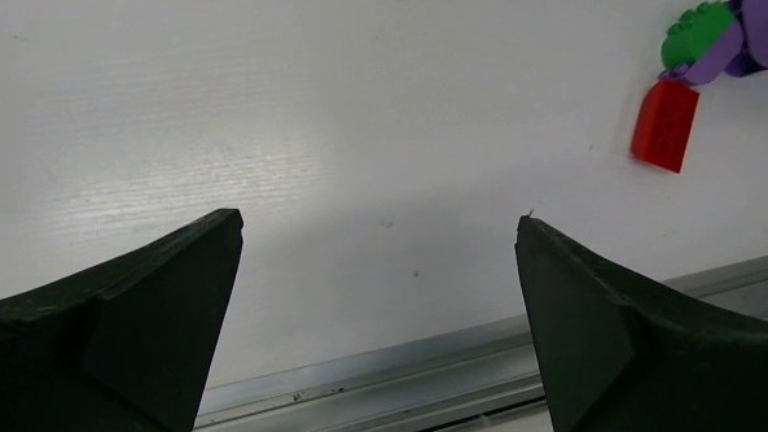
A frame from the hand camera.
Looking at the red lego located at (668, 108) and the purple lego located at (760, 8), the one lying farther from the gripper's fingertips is the purple lego.
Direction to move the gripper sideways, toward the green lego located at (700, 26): right.
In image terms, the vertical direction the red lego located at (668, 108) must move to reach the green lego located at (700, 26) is up.
